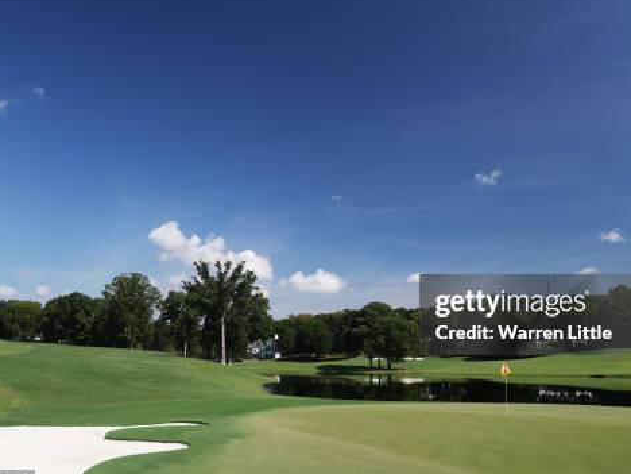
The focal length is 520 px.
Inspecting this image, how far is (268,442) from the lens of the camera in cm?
1717

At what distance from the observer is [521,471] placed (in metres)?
13.5

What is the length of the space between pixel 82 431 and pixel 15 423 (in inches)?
209

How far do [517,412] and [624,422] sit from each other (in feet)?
14.7

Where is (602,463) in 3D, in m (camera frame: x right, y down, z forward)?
(7.74, 6.13, 13.77)

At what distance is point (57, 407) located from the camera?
32.5m

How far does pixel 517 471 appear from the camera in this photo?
44.3ft

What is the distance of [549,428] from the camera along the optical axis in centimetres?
1769

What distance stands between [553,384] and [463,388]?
43.7 ft

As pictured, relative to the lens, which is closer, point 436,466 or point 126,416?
point 436,466

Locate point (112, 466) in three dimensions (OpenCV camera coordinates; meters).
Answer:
(-5.33, 6.06, 14.23)

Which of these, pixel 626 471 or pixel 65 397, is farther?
pixel 65 397

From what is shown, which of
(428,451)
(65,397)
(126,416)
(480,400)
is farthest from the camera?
(480,400)

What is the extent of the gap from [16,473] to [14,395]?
23932mm

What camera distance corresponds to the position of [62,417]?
2592 centimetres

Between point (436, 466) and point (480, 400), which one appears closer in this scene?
point (436, 466)

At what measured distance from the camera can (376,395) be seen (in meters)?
53.7

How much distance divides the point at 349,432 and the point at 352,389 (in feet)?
139

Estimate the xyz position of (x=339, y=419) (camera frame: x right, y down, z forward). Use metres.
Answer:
(1.03, 7.74, 22.25)

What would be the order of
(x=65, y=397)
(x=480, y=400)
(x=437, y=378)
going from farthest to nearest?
(x=437, y=378), (x=480, y=400), (x=65, y=397)

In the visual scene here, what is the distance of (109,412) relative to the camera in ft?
91.7

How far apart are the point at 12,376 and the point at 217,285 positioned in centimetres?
3992

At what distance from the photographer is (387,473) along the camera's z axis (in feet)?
43.0
